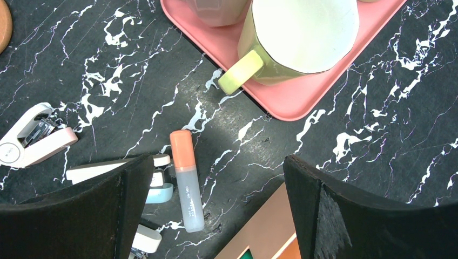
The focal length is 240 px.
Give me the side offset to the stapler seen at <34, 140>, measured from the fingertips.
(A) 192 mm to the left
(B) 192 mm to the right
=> A
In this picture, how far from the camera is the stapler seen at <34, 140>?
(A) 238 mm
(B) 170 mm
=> A
